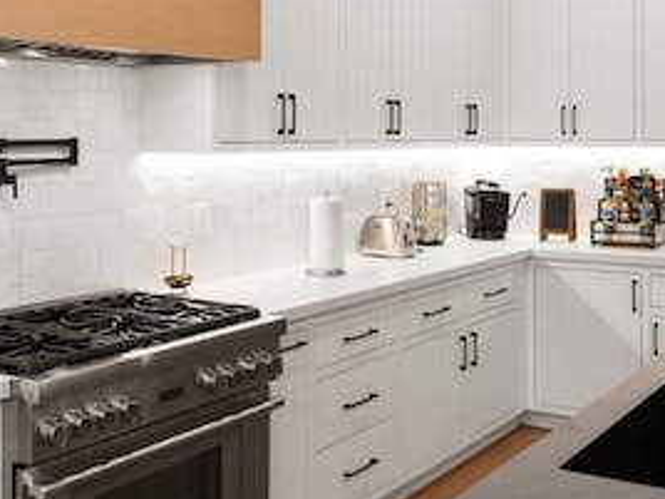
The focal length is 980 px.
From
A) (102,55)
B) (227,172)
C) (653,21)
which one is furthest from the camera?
(653,21)

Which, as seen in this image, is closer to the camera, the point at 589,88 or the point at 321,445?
the point at 321,445

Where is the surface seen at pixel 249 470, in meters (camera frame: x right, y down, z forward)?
(-0.24, 0.64, 3.00)

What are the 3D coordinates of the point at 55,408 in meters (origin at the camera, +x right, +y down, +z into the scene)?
(-0.63, 0.36, 2.37)

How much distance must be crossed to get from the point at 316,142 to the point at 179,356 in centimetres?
131

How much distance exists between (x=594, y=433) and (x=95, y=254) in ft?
6.56

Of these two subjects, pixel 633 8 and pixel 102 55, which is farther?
pixel 633 8

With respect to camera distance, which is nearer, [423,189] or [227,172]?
[227,172]

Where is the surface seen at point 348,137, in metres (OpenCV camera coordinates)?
(0.07, -0.45, 3.93)

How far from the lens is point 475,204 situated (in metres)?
5.08

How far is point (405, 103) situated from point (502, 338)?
1196mm

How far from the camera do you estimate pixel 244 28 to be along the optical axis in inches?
122

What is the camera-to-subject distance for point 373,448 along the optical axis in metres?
3.69

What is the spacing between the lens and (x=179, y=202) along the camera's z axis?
3598 mm

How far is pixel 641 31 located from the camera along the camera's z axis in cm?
468

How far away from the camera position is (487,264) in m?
4.33

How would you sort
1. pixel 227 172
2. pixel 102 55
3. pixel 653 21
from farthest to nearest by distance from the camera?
pixel 653 21
pixel 227 172
pixel 102 55

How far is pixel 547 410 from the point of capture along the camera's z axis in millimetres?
4850

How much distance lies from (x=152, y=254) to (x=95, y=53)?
786 mm

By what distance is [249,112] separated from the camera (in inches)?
134

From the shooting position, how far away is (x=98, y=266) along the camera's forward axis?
331 cm

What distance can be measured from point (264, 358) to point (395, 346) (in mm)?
886

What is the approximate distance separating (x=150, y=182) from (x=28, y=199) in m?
0.50
